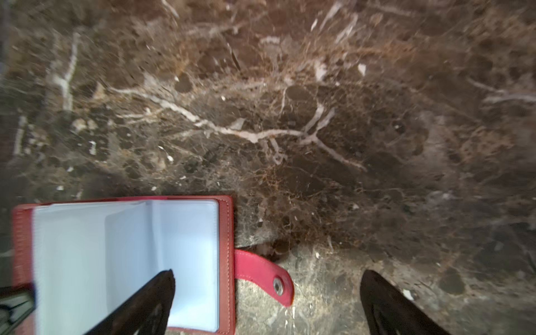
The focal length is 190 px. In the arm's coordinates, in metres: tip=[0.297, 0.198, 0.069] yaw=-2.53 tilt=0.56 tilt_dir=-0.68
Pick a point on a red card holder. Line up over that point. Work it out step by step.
Red card holder: pixel (241, 264)
Where the gripper would land: (278, 246)
Offset right in the image: about -0.028 m
Offset up in the image: about -0.013 m
Image right, in the arm's axes = (cos(yaw), sin(yaw)) = (cos(-2.53), sin(-2.53)) = (-0.819, -0.574)
Image up, in the arm's axes = (-sin(yaw), cos(yaw)) = (0.574, -0.819)
Move = offset right * image right + offset up * image up = -0.028 * (-0.819, -0.574) + (-0.013) * (0.574, -0.819) = (0.015, 0.027) m
Target = tip + move = (0.297, 0.198) + (0.015, 0.027) = (0.312, 0.225) m
Distance to move = sqrt(0.015^2 + 0.027^2) = 0.031 m
Lined up already (within 0.02 m)? 0.031 >= 0.02, so no
